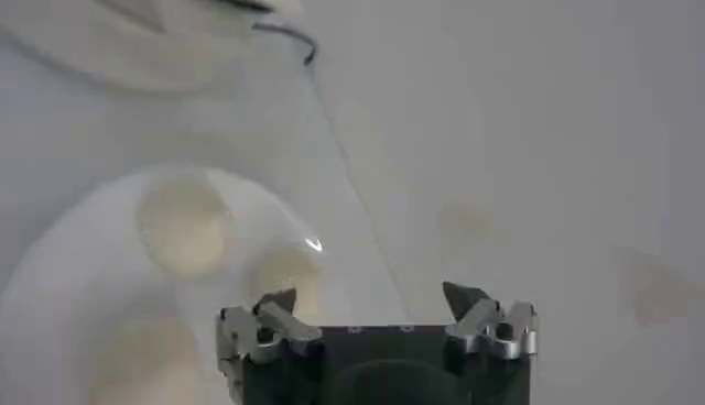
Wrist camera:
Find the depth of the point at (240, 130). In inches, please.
18.0 inches
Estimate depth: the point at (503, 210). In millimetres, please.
468 millimetres
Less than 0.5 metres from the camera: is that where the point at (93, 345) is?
Yes
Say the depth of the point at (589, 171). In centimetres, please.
41.3 centimetres
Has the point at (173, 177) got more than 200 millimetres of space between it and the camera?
Yes
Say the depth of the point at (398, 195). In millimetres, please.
550 millimetres
